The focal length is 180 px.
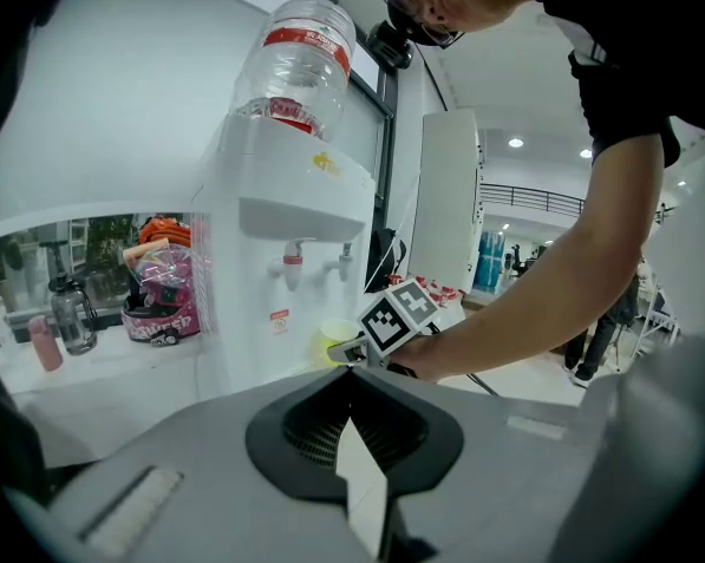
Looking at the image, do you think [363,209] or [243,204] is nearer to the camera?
[243,204]

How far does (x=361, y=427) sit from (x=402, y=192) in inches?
57.86

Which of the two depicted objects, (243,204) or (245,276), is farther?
(245,276)

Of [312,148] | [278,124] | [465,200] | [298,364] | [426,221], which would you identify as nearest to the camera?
[278,124]

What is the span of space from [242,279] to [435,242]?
125.3 centimetres

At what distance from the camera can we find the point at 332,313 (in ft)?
1.168

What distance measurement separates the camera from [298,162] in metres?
0.192

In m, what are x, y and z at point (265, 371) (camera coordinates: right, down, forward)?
(-0.134, 0.139, 0.240)

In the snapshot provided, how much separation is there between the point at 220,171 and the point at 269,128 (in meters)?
0.077

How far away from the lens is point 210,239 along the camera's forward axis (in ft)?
0.487

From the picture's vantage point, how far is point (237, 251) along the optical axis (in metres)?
0.174

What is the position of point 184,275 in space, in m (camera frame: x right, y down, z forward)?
(-0.430, -0.017, 0.355)

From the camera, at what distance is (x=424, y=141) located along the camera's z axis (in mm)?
1114

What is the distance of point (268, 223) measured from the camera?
0.201 meters

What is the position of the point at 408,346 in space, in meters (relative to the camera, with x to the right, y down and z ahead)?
(0.070, 0.081, 0.210)

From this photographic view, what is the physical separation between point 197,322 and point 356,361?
18.05 inches

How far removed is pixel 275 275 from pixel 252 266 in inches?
1.56

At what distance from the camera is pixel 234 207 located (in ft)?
0.513

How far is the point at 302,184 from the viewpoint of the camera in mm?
207

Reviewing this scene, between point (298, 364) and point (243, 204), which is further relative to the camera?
point (298, 364)

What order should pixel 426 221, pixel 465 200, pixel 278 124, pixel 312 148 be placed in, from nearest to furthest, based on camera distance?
pixel 278 124 → pixel 312 148 → pixel 465 200 → pixel 426 221

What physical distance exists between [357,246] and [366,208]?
7.6 centimetres

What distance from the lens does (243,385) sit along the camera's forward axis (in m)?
0.205
